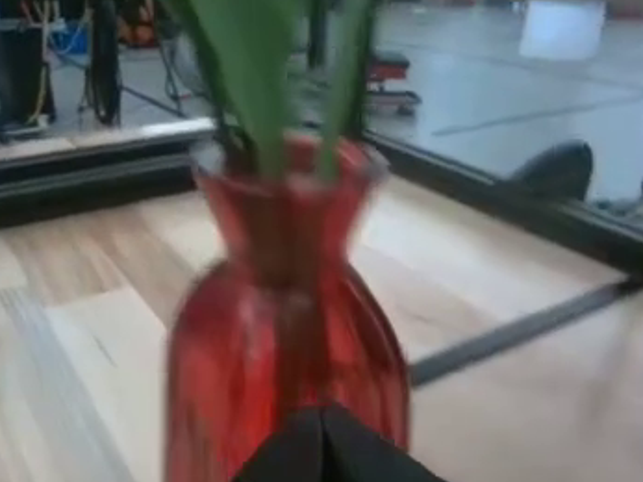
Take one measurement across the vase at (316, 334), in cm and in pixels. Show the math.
True size ~ 4.9 cm
Edge pixels: (171, 331), (395, 337)
Size in pixels = sqrt((395 - 171)**2 + (337 - 331)**2) = 224 px
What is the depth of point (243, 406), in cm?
12.1
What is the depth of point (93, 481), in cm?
18.9
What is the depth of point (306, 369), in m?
0.12
